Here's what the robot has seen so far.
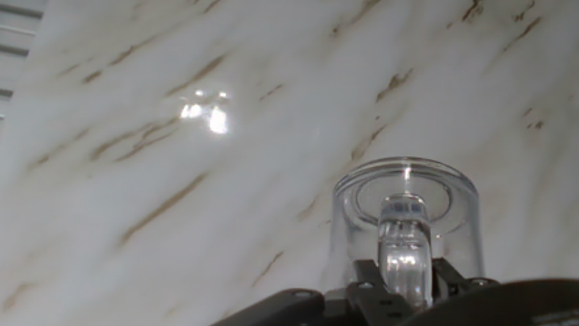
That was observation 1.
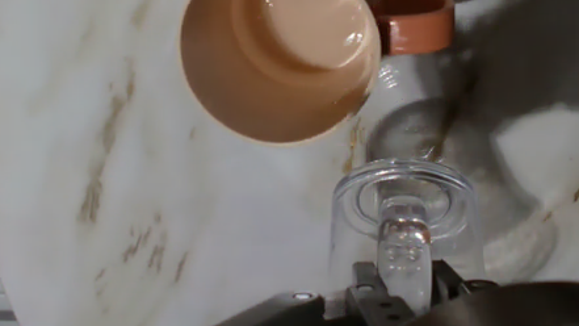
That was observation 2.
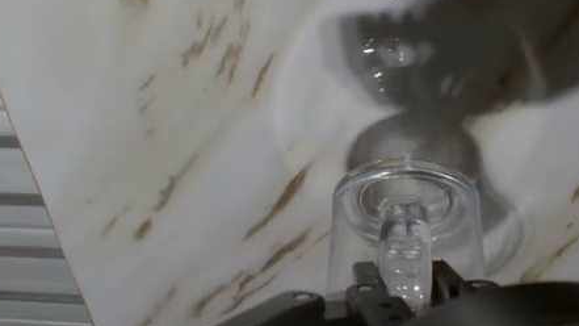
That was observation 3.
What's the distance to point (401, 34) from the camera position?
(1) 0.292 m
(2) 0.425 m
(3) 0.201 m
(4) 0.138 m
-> (1)
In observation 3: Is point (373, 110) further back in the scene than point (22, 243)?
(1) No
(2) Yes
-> (1)
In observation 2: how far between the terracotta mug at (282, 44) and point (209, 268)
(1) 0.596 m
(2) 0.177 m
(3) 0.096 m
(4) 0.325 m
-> (2)
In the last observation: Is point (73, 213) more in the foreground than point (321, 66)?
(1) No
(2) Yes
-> (1)
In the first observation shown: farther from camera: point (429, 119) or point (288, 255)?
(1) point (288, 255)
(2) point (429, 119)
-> (2)
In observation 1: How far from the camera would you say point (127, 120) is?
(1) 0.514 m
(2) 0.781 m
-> (1)
